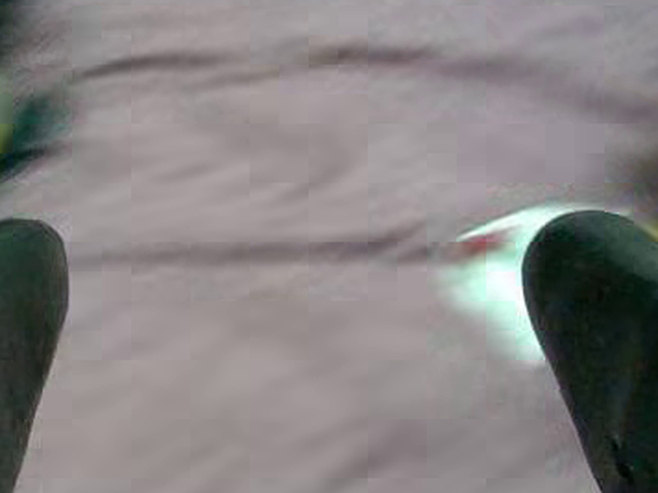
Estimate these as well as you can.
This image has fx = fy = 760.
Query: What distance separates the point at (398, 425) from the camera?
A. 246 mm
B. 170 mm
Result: A
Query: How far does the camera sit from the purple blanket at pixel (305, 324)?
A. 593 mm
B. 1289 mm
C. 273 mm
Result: C
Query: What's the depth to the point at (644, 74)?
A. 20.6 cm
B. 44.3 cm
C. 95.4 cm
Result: B
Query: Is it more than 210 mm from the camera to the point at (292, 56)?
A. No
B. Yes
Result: B
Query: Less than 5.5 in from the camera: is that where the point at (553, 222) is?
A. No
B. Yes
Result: B
